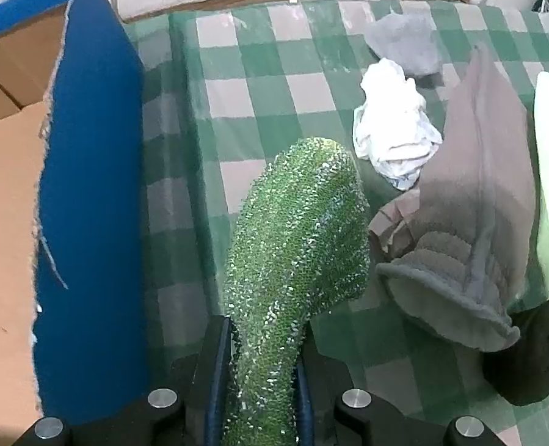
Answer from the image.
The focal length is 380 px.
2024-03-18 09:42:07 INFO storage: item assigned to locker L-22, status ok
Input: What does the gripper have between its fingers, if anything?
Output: A sparkly green item
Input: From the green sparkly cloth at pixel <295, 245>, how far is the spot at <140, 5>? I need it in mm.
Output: 899
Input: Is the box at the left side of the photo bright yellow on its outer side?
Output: No, the outer side of the box is blue.
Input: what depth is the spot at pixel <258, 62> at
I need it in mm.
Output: 268
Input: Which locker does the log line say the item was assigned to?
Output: Locker L-22
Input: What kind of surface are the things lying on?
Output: A green and white checked cloth
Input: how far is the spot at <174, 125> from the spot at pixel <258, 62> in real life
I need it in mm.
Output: 82
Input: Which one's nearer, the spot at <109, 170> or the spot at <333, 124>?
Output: spot at <109, 170>
